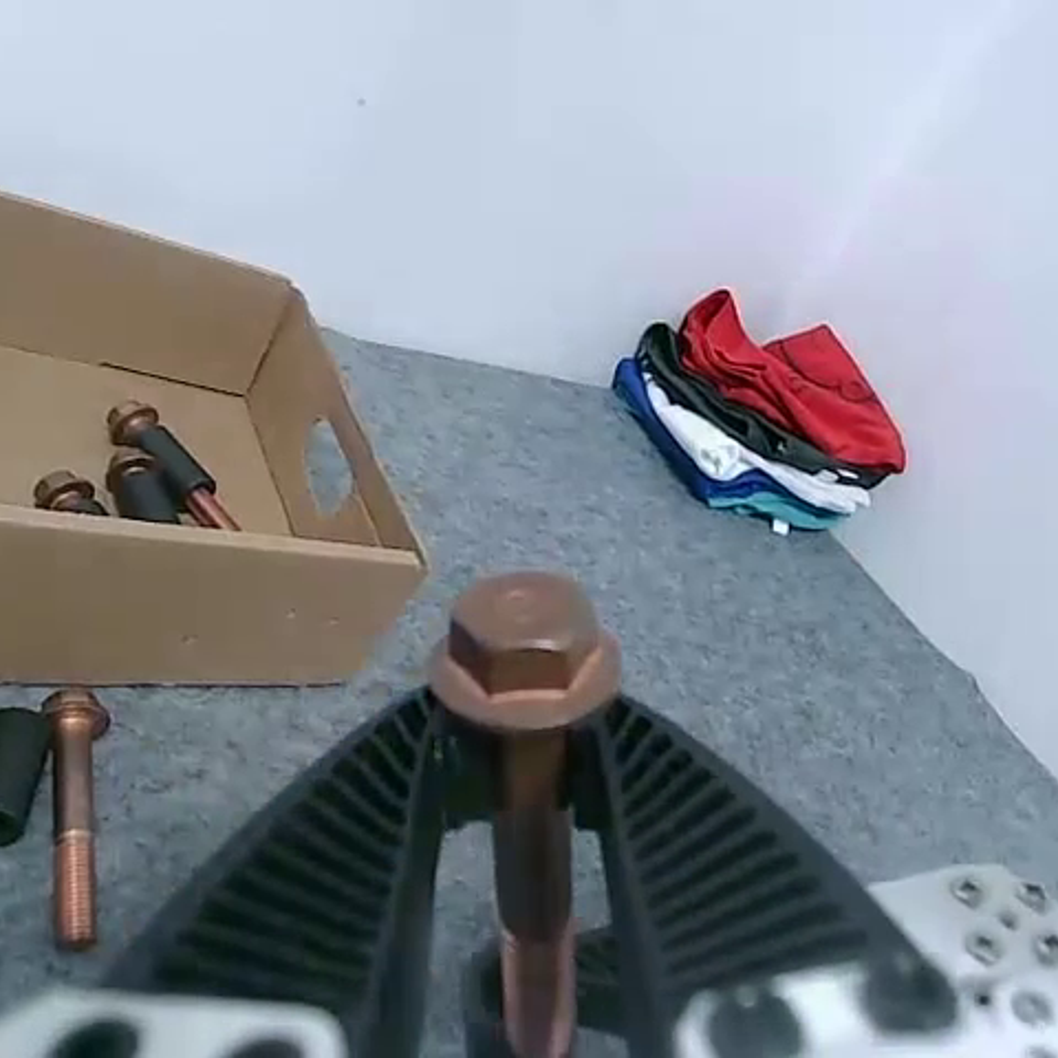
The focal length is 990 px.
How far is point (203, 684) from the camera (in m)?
0.339
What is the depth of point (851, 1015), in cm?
7.3
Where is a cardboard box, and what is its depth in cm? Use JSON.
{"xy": [29, 318], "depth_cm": 41.2}
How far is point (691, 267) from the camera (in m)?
0.723
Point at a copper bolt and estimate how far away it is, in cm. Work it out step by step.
Location: (73, 710)
Edges: (74, 688), (87, 945)
Apparent size = sqrt((87 - 74)^2 + (945 - 688)^2) = 257 px
Real size ≈ 7.5 cm
Distance = focal length * real size / apparent size = 990 * 7.5 / 257 = 28.9 cm
